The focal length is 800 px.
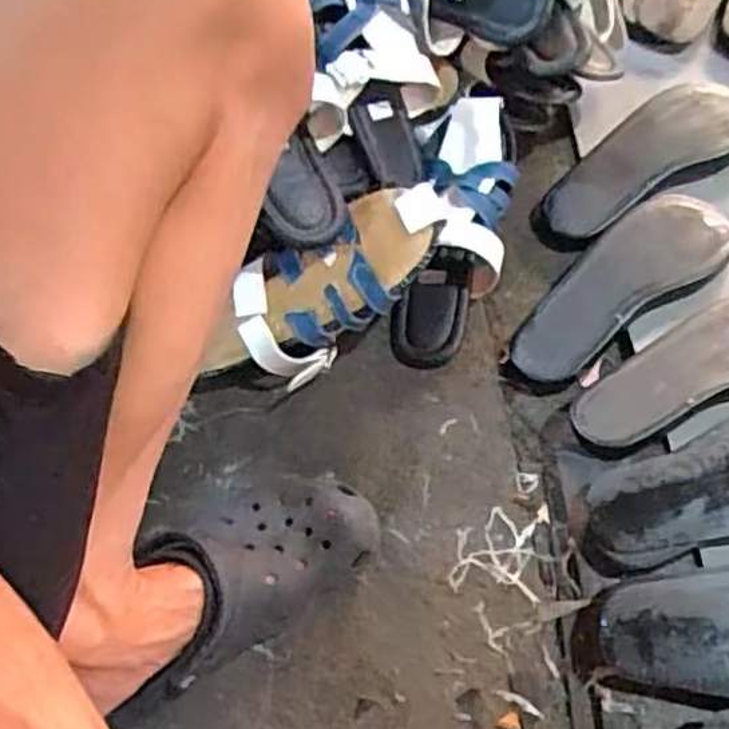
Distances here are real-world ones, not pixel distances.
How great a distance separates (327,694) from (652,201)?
1.594ft

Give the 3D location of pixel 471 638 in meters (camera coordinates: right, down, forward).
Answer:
(0.079, 0.198, 0.553)

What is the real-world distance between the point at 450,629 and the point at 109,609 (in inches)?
8.88

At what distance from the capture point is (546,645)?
537 mm

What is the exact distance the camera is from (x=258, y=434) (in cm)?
67.1

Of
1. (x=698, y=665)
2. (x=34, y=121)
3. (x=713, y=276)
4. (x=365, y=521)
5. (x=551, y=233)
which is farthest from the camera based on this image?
(x=551, y=233)

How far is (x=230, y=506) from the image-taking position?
0.620 m

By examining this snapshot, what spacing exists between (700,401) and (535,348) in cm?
14.2

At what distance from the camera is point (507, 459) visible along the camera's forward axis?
614mm

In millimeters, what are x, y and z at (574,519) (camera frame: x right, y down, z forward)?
(159, 117, 572)

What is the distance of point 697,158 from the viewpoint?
0.704 meters

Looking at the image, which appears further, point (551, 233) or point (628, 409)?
point (551, 233)

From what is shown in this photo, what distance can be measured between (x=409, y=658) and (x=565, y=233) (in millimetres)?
389

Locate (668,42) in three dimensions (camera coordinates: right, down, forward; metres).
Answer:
(0.307, -0.317, 0.791)

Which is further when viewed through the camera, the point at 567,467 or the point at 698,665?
the point at 567,467

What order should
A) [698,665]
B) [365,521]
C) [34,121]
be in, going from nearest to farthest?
[34,121] → [698,665] → [365,521]

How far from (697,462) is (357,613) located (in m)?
0.271

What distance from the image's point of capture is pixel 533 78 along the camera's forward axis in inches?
27.17

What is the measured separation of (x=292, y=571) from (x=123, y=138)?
12.13 inches

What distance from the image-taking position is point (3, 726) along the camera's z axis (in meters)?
0.383

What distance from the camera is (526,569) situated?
22.41 inches

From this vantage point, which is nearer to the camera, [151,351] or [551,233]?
[151,351]

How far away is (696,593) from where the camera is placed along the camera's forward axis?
50.2 cm
